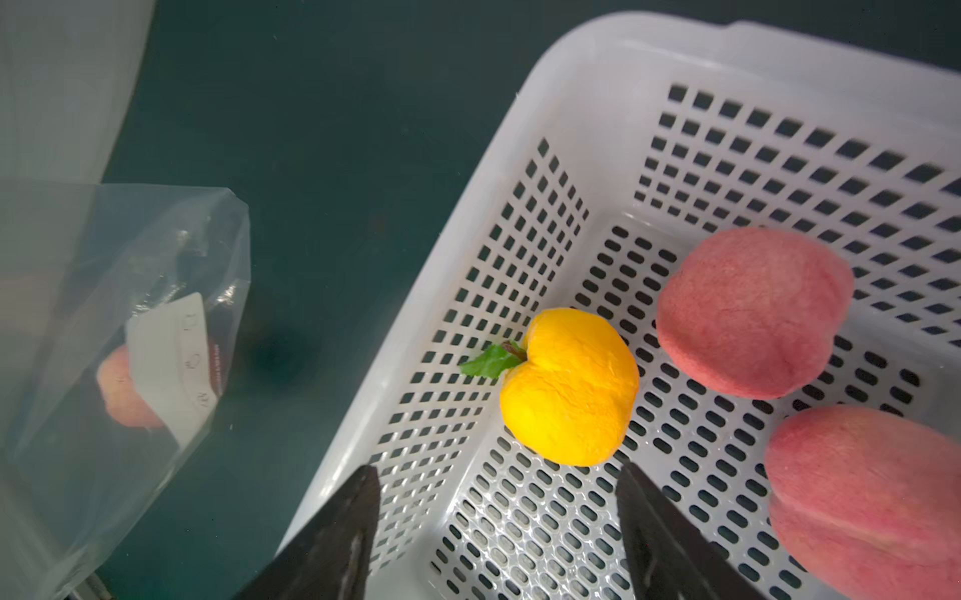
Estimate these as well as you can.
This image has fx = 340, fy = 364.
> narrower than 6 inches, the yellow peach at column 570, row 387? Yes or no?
Yes.
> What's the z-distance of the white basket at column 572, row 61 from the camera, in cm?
I'd say 13.6 centimeters.
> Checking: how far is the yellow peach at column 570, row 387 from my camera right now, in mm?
I'd say 155 millimeters.
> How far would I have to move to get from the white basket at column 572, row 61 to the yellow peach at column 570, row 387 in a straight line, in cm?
Roughly 12.9 centimeters.
